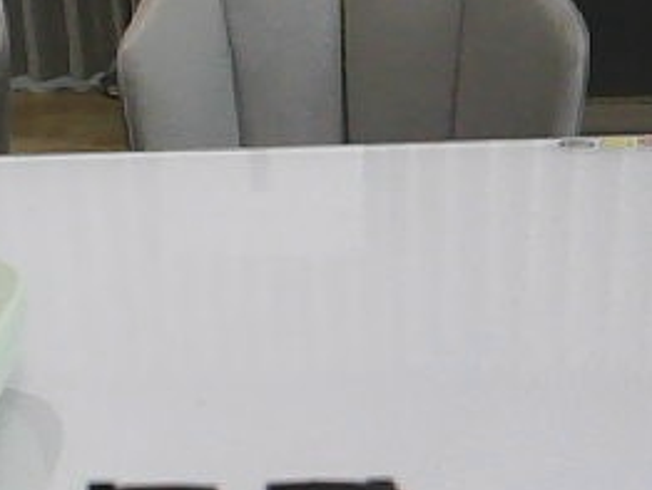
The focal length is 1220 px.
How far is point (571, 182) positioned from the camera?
84.0 centimetres

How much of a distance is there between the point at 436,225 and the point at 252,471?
0.302 m

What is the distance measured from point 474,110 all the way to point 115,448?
0.878m

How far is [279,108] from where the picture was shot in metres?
1.379

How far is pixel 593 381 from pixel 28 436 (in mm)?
260

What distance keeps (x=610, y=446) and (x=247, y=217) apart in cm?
32.5

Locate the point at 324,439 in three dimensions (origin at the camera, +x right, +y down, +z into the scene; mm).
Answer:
(-1, 84, 532)

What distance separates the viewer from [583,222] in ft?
2.527

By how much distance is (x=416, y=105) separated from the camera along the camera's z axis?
1362 mm

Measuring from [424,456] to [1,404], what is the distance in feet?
0.645

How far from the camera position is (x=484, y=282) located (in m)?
0.687

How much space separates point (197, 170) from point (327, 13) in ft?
1.813

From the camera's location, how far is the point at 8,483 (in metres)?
0.498

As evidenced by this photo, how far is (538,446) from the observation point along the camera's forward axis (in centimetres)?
52.8

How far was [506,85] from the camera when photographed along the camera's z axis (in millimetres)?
1294

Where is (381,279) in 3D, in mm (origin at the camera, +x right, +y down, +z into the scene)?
(31, 20, 692)

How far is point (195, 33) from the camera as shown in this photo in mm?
1320

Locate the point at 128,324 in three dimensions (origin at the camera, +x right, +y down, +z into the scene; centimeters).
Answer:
(-10.4, 4.2, 64.1)
